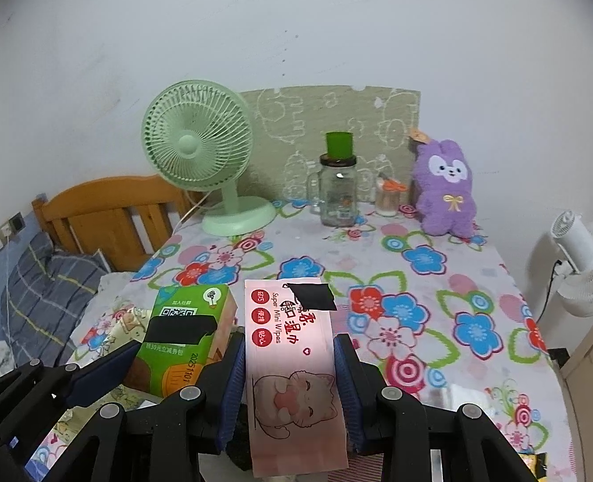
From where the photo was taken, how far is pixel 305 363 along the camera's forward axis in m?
0.105

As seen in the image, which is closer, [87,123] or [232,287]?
[232,287]

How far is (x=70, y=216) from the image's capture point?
0.828 meters

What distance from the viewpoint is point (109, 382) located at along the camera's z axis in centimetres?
10.1

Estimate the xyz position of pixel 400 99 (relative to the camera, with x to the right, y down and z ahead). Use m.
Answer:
(0.231, -0.323, 0.522)

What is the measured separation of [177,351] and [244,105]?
15.92 inches

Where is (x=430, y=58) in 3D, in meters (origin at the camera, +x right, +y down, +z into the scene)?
(0.294, -0.414, 0.452)

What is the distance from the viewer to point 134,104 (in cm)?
60.7

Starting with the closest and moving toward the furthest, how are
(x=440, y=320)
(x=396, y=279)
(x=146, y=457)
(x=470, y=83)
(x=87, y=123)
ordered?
(x=146, y=457) → (x=440, y=320) → (x=396, y=279) → (x=470, y=83) → (x=87, y=123)

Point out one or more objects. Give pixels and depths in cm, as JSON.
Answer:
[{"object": "pink wipes pack", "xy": [292, 368], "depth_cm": 10.4}, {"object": "flowered table", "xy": [425, 279], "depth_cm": 39.8}, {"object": "purple plush rabbit", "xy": [445, 195], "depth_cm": 48.5}]

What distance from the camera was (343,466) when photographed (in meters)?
0.084

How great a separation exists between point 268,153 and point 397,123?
0.318 m

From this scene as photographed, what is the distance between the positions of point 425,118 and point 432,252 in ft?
1.036

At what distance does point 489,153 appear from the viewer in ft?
1.726

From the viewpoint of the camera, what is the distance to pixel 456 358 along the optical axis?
26.8 centimetres

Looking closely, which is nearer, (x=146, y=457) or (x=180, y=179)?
(x=146, y=457)

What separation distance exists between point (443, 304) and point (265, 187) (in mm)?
509

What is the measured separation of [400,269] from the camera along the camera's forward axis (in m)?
0.424
